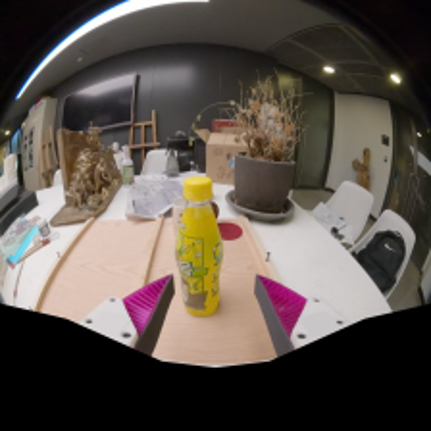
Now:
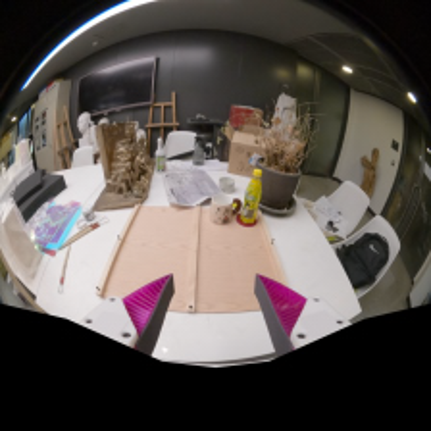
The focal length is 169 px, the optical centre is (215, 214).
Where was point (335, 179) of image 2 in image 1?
[328, 190]
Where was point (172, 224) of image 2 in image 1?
[122, 240]
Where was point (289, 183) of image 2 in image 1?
[281, 176]
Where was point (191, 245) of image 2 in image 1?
[138, 268]
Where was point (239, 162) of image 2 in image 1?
[218, 167]
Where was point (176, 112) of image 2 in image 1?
[156, 132]
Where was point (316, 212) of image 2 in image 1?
[317, 219]
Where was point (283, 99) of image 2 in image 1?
[266, 108]
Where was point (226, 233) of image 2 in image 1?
hidden
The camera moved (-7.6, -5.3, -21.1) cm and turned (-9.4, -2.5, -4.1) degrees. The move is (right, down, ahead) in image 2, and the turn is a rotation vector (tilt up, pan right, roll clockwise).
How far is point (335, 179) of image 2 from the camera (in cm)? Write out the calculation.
Same point in image 1: (328, 190)
Lens distortion: too large to triangulate
Depth ~ 341.4 cm
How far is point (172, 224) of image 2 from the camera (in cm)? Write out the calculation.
Same point in image 1: (122, 240)
Lens distortion: too large to triangulate
Depth ~ 64.9 cm
